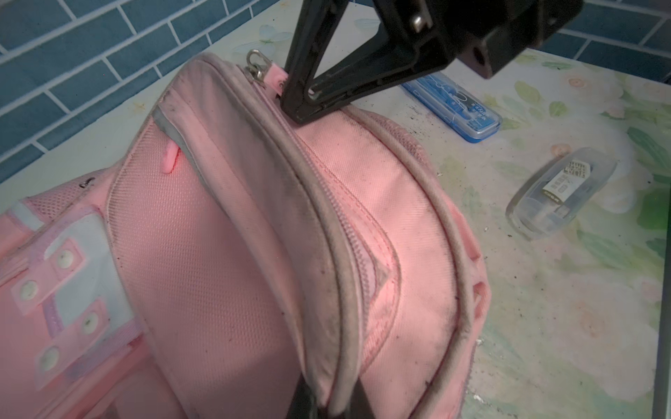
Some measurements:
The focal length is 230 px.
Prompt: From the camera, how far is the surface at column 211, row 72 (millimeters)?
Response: 124 mm

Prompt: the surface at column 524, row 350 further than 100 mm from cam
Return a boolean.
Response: True

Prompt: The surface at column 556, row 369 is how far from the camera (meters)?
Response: 0.195 m

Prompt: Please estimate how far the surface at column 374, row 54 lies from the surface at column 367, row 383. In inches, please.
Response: 5.1 in

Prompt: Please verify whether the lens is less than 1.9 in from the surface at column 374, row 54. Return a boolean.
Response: False

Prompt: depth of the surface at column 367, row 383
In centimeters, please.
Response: 9.0 cm

